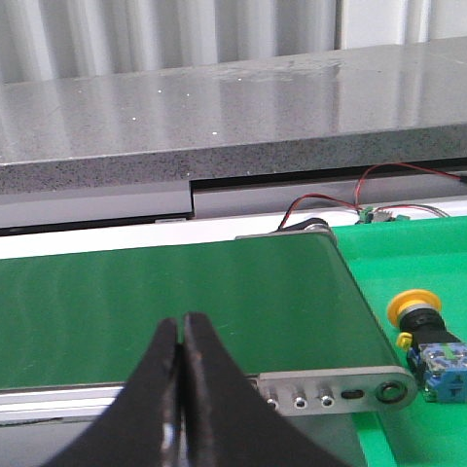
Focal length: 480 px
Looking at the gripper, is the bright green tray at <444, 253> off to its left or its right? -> right
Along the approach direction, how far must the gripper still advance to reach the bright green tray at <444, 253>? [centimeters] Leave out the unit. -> 32.2
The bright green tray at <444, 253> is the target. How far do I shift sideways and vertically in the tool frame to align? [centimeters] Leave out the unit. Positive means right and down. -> [24.7, 11.7]
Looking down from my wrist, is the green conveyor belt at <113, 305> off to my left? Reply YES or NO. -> YES.
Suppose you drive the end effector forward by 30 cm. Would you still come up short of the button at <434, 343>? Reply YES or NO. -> NO.
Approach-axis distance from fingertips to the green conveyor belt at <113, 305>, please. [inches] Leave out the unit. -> 7.4
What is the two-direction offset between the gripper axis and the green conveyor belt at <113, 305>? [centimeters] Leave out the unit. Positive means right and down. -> [-4.9, 9.8]
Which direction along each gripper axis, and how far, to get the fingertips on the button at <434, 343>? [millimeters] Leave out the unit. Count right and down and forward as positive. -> [165, 117, 174]
